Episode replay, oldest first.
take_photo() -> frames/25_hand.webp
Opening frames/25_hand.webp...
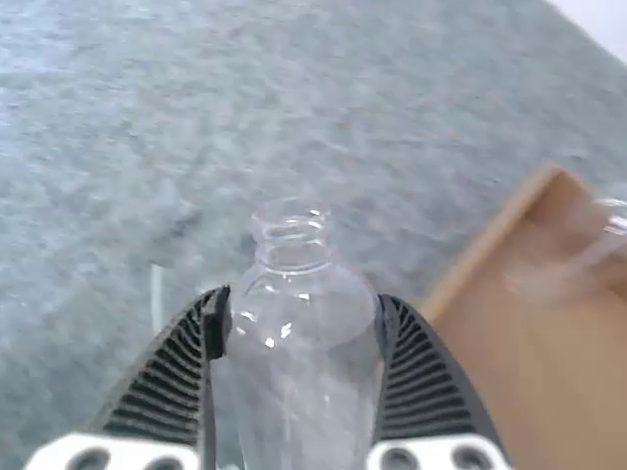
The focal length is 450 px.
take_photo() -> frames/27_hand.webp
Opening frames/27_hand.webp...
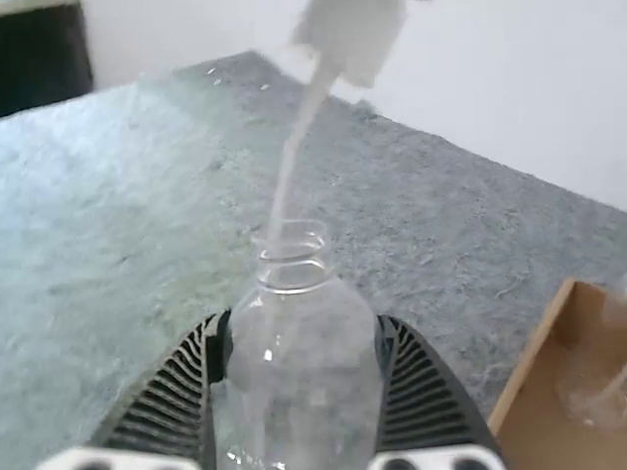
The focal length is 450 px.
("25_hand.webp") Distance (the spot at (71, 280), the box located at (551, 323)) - 29.9 cm
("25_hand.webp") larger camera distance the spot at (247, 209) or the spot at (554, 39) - the spot at (554, 39)
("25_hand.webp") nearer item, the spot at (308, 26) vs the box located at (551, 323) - the box located at (551, 323)
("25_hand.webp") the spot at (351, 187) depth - 31.3 cm
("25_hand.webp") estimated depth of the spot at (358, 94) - 34.4 cm
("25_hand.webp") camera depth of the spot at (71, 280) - 26.6 cm
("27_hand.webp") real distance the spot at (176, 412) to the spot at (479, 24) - 45.5 cm
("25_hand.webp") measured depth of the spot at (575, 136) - 35.9 cm
